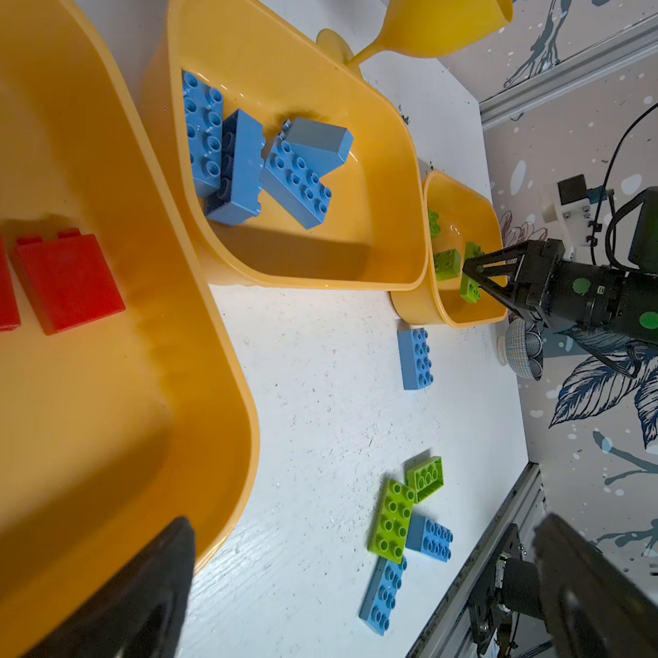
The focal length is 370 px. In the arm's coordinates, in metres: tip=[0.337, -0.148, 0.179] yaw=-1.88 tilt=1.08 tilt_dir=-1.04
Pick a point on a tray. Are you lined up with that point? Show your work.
Tray: pixel (32, 451)
Spot straight below the gripper: (112, 480)
Gap right in the picture: about -0.035 m
Gap up in the picture: about 0.016 m
Picture right, in the arm's axes = (cos(yaw), sin(yaw)) = (cos(-1.88), sin(-1.88)) = (-0.304, -0.953)
Picture up, in the arm's axes = (-sin(yaw), cos(yaw)) = (0.953, -0.304)
Move = gap right * picture right + gap up * picture up = -0.035 * (-0.304, -0.953) + 0.016 * (0.953, -0.304) = (0.026, 0.028) m
Target = tip + move = (0.337, -0.148) + (0.026, 0.028) = (0.363, -0.120) m
Distance to move = sqrt(0.026^2 + 0.028^2) = 0.038 m
Lined up (within 0.02 m)? 0.038 >= 0.02, so no
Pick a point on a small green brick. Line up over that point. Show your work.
Small green brick: pixel (397, 501)
Spot straight below the gripper: (112, 480)
Gap right in the picture: about 0.250 m
Gap up in the picture: about -0.044 m
Picture right, in the arm's axes = (cos(yaw), sin(yaw)) = (cos(-1.88), sin(-1.88)) = (-0.304, -0.953)
Picture up, in the arm's axes = (-sin(yaw), cos(yaw)) = (0.953, -0.304)
Move = gap right * picture right + gap up * picture up = 0.250 * (-0.304, -0.953) + (-0.044) * (0.953, -0.304) = (-0.118, -0.225) m
Target = tip + move = (0.337, -0.148) + (-0.118, -0.225) = (0.219, -0.373) m
Distance to move = sqrt((-0.118)^2 + (-0.225)^2) = 0.254 m
Lined up before the move (within 0.02 m)? 0.254 >= 0.02, so no
